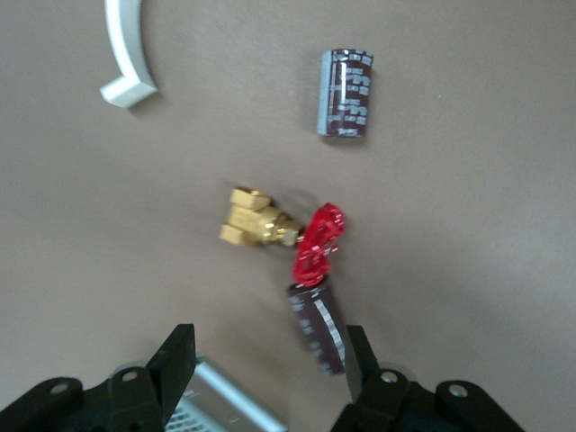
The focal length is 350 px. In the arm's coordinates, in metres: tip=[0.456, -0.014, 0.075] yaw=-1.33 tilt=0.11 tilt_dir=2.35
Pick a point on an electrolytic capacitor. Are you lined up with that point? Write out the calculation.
Electrolytic capacitor: at (315, 305)
Where the gripper would land: (287, 291)
Error right in the image ≈ 0.021 m
Error up in the image ≈ 0.000 m
Image right, in the arm's axes = (cos(yaw), sin(yaw)) = (cos(-1.33), sin(-1.33)) = (0.238, -0.971)
Image up, in the arm's axes = (-sin(yaw), cos(yaw)) = (0.971, 0.238)
Move = error right × image right + error up × image up = 0.021 × (0.238, -0.971) + 0.000 × (0.971, 0.238) = (0.005, -0.020) m
Goal = tip + move = (0.456, -0.014) + (0.005, -0.020) = (0.461, -0.034) m
Length of the move = √(0.005² + (-0.020)²) = 0.021 m
Lined up (within 0.02 m)? 0.021 ≥ 0.02, so no
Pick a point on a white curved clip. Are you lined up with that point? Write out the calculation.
White curved clip: at (135, 85)
Where the gripper would land: (287, 291)
Error right in the image ≈ -0.088 m
Error up in the image ≈ 0.137 m
Image right, in the arm's axes = (cos(yaw), sin(yaw)) = (cos(-1.33), sin(-1.33)) = (0.238, -0.971)
Image up, in the arm's axes = (-sin(yaw), cos(yaw)) = (0.971, 0.238)
Move = error right × image right + error up × image up = -0.088 × (0.238, -0.971) + 0.137 × (0.971, 0.238) = (0.112, 0.118) m
Goal = tip + move = (0.456, -0.014) + (0.112, 0.118) = (0.568, 0.104) m
Length of the move = √(0.112² + 0.118²) = 0.163 m
Lined up (within 0.02 m)? 0.163 ≥ 0.02, so no
